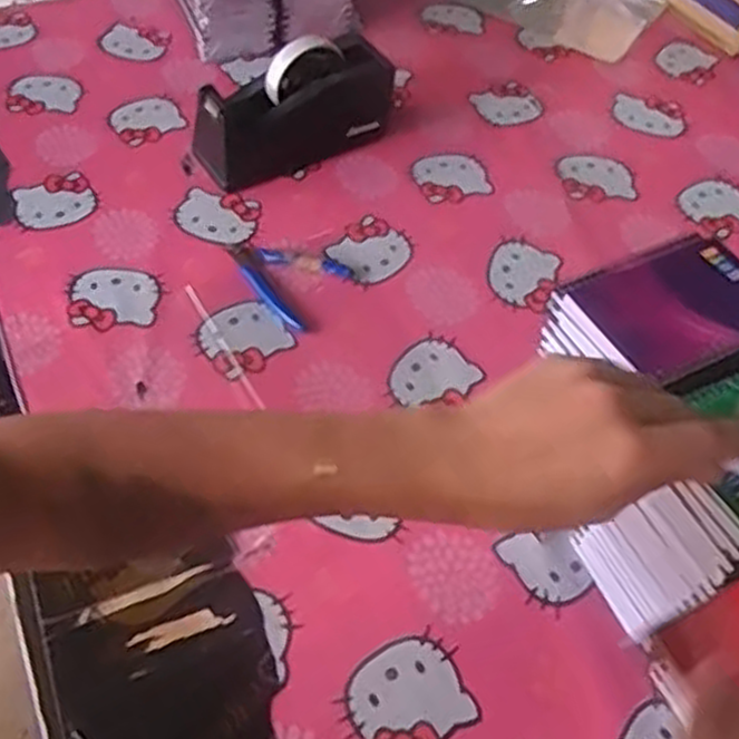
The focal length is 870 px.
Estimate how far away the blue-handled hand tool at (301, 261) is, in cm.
80.7
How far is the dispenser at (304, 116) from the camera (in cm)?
88.3
